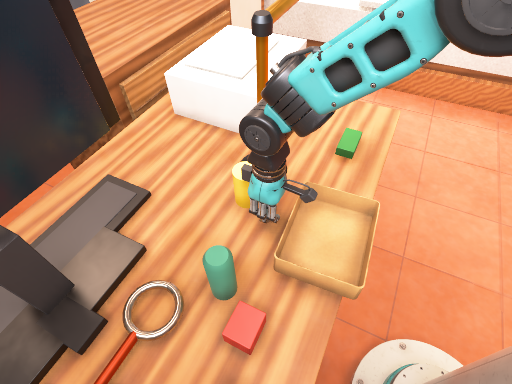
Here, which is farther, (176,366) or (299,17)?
(299,17)

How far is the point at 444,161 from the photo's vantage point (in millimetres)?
1811

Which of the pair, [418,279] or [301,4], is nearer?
[418,279]

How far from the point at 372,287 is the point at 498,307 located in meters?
0.502

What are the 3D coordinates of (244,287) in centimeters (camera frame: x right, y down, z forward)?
(-2.1, 17.6, 56.3)

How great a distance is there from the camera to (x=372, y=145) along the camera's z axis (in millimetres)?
811

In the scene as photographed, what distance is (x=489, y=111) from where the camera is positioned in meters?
2.121

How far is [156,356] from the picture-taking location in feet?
1.612

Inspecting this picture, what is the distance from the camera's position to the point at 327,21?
2.216 m

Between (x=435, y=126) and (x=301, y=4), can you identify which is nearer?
(x=435, y=126)

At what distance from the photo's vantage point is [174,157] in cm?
79.5

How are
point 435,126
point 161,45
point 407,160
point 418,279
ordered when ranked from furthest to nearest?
point 435,126
point 407,160
point 418,279
point 161,45

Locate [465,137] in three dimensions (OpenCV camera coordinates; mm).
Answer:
(1338, -348, 1948)

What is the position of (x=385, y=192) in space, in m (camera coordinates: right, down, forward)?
(0.707, 0.003, 1.665)

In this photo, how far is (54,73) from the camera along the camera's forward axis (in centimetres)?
40.4

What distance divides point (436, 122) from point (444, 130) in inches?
3.46

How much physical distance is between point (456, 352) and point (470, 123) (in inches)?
60.73

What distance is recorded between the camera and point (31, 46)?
14.52 inches

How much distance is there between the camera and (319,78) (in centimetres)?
33.5

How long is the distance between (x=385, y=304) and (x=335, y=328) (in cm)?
24.3

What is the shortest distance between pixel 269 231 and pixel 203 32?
2.825ft

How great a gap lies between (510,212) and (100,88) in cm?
190.9

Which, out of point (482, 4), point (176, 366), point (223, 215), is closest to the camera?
point (482, 4)
